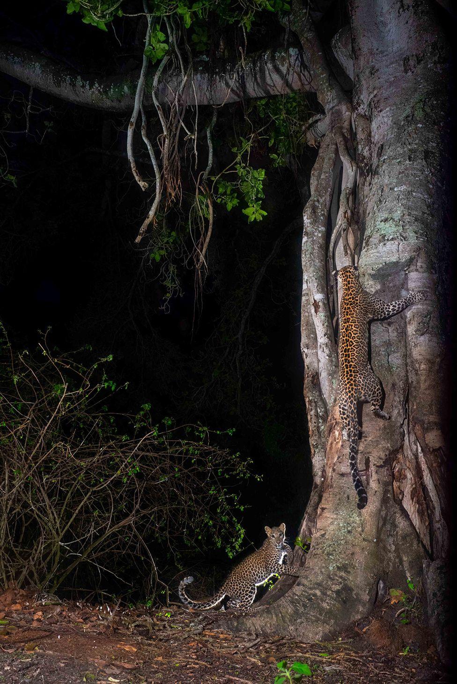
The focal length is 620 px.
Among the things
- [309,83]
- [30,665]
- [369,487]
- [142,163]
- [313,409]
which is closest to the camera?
[30,665]

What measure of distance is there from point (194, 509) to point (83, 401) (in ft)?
4.35

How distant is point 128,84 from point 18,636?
5524mm

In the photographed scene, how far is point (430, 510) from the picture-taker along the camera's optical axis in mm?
4137

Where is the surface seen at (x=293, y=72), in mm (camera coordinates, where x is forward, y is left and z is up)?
(6223, -656, 2707)

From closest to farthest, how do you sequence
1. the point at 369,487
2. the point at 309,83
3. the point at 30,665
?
the point at 30,665
the point at 369,487
the point at 309,83

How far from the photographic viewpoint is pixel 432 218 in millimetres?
4727

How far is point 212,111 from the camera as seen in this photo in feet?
26.3

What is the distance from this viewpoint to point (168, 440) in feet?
16.9

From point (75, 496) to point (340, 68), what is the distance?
16.0 ft

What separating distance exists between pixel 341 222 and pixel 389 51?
146cm

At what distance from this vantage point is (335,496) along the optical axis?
4363mm

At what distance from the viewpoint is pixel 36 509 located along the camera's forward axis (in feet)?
15.3

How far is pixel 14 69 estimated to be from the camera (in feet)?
23.0

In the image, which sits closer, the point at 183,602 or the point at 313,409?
the point at 313,409

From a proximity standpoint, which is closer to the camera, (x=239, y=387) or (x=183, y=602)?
(x=183, y=602)

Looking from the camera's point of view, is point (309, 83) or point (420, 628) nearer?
point (420, 628)

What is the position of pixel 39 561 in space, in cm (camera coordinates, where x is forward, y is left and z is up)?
(480, 147, -170)

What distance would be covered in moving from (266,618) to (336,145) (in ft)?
13.0

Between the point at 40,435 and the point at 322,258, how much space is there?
9.11 ft

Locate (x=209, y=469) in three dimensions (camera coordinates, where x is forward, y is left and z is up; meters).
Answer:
(5.30, 0.17, -1.09)

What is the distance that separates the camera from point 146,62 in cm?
566

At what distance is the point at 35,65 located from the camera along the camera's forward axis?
22.8ft
